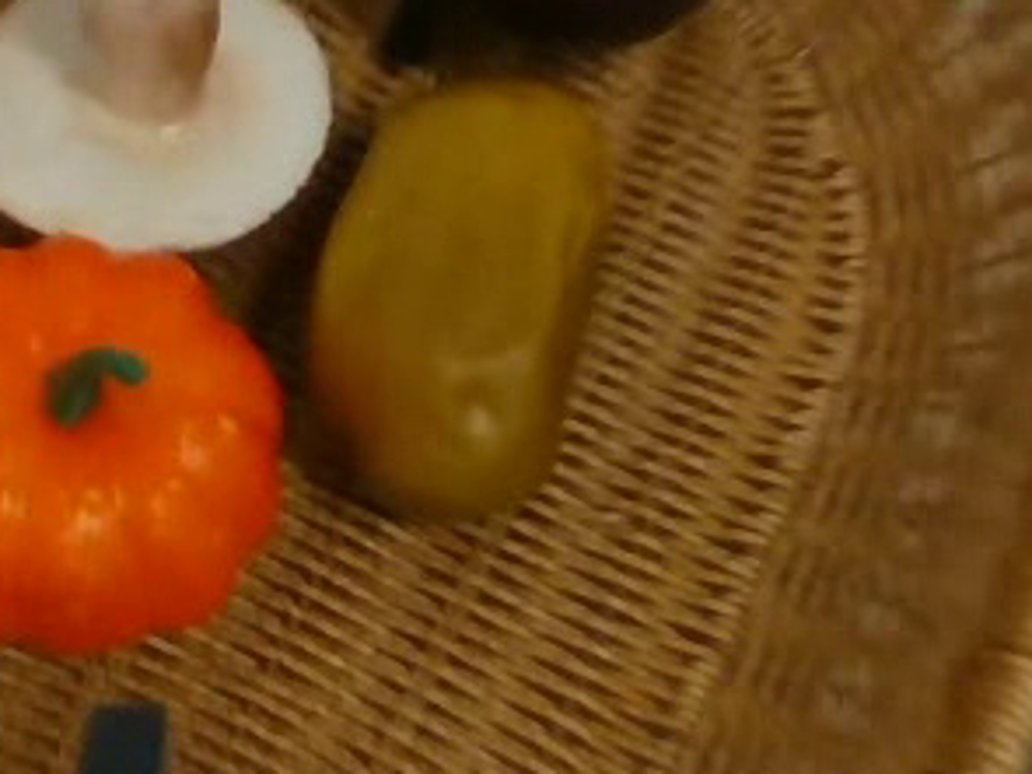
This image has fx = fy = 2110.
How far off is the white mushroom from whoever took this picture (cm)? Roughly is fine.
I'd say 42 cm.
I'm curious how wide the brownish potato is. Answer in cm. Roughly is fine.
Approximately 5 cm.
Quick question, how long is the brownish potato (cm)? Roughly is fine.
It measures roughly 9 cm.
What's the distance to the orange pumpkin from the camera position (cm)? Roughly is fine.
Depth: 39 cm.
